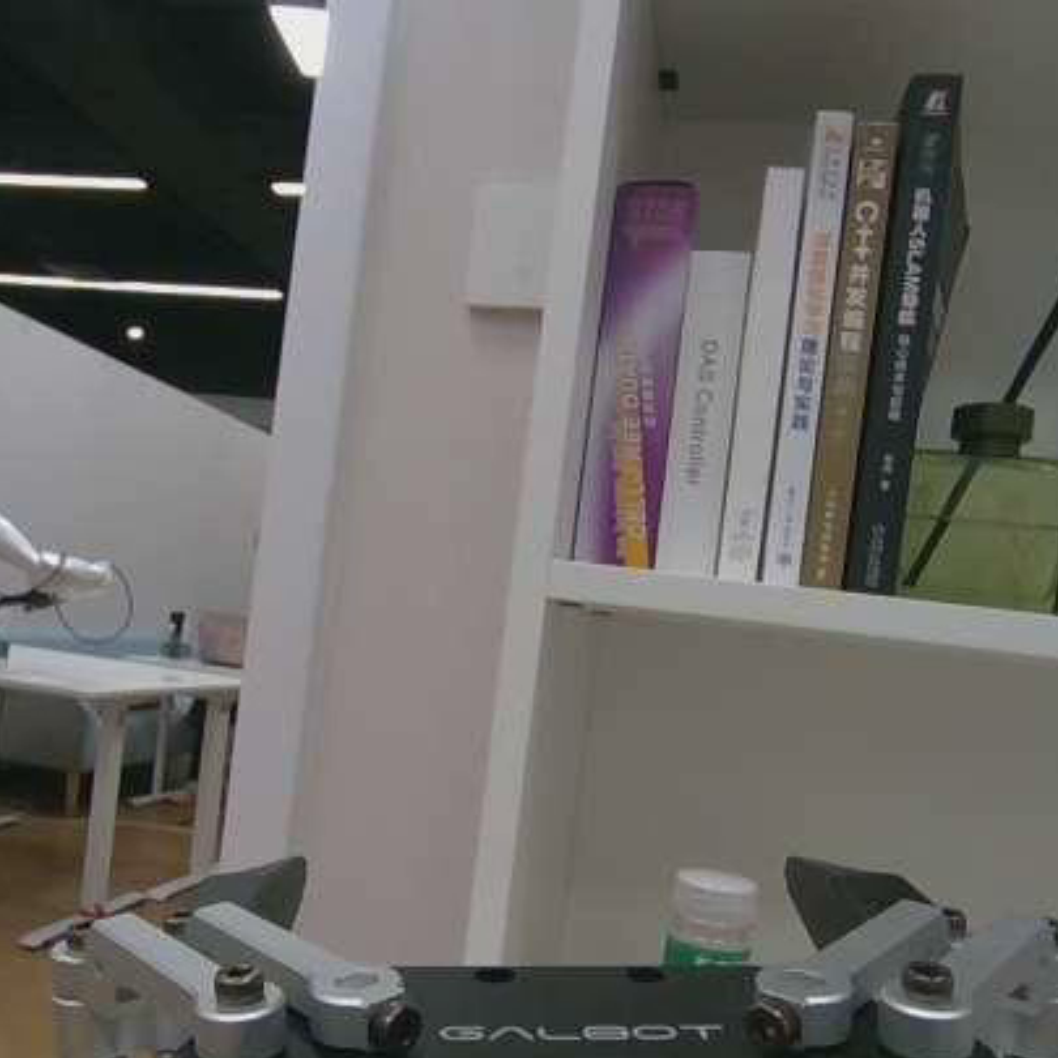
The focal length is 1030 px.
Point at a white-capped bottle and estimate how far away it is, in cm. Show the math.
Location: (714, 907)
Edges: (670, 916), (753, 922)
Apparent size = √((753 - 670)² + (922 - 916)²) = 83 px
Physical size ≈ 3.9 cm
Distance from the camera = focal length × physical size / apparent size = 1030 × 3.9 / 83 = 48.4 cm
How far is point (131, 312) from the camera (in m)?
6.51
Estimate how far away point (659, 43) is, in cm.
61.8
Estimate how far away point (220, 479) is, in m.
6.19
